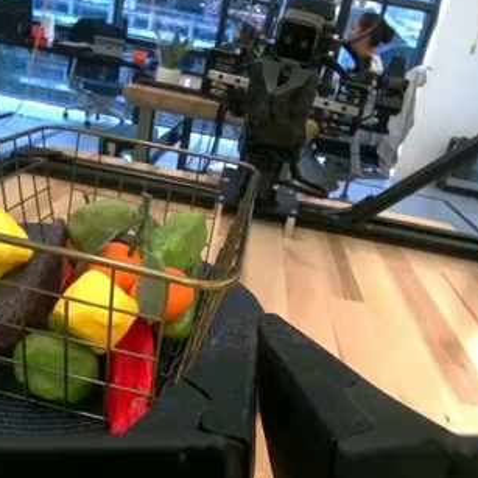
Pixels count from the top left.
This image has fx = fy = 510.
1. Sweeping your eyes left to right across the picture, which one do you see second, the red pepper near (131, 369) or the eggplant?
the red pepper
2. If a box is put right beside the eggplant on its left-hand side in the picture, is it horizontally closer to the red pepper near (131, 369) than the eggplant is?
no
